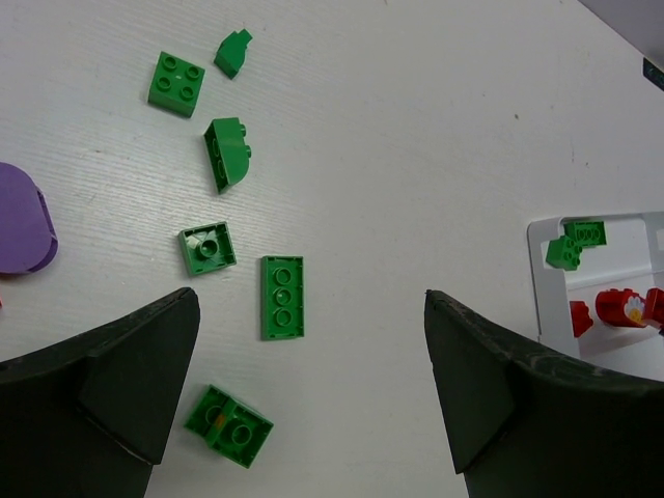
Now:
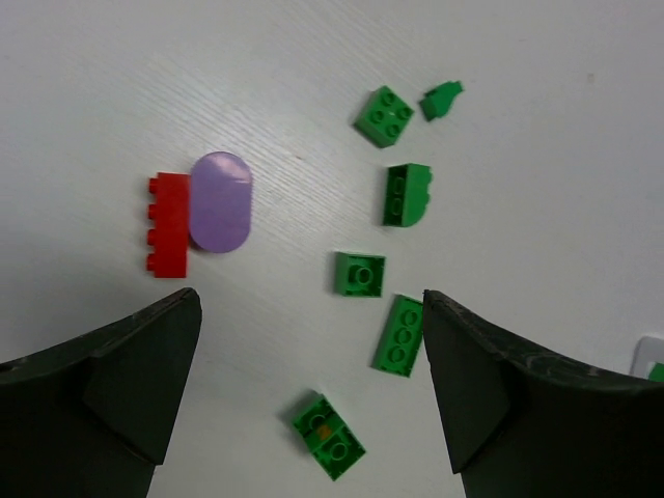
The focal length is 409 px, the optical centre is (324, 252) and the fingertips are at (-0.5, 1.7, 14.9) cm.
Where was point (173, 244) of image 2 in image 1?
out of view
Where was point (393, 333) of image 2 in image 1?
[271, 297]
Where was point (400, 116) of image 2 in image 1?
[190, 77]
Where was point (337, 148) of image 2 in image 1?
[139, 131]
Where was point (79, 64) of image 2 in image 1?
out of view
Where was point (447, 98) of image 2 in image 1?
[239, 49]
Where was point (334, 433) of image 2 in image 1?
[229, 417]
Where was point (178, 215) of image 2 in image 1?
out of view
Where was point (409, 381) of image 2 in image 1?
[305, 339]
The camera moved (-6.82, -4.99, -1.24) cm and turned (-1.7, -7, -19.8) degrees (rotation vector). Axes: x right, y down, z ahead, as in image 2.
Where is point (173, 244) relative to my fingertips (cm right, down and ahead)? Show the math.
Same point in image 1: out of view, so can't triangulate
Depth ≈ 24.8 cm
Right of the camera = (x - centre x) × depth / focal length = (173 - 324) × 24.8 / 409 = -9.2 cm
Down from the camera = (y - centre y) × depth / focal length = (244 - 252) × 24.8 / 409 = -0.5 cm
From the fingertips = (right, down, depth) - fingertips = (-9.2, -0.5, 24.8) - (-0.5, 1.7, 14.9) = (-8.7, -2.2, 9.9) cm
Is that point where the fingertips would close? no
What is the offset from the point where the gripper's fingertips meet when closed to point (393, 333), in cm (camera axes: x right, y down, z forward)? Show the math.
Same point in image 1: (271, 297)
Lens distortion: small
Corrected for the turn = (271, 297) rotated by (1.7, 7, 19.8) degrees = (310, 273)
Disparity in x = 310 - 393 = -83 px
Pixels from centre = 310 - 324 = -14 px
Depth = (focal length × move right - pixels from centre × move ahead) / disparity = (409 × (-6.82) - (-14) × (-1.24)) / (-83) = (-2789.38 - 17.36) / (-83) = -2806.74 / (-83) = 33.8 cm
Right of the camera = (x - centre x) × depth / focal length = (393 - 324) × 33.8 / 409 = 5.7 cm
Down from the camera = (y - centre y) × depth / focal length = (333 - 252) × 33.8 / 409 = 6.7 cm
From the fingertips = (right, down, depth) - fingertips = (5.7, 6.7, 33.8) - (-0.5, 1.7, 14.9) = (6.2, 5.0, 18.9) cm
Is that point where the fingertips would close? no
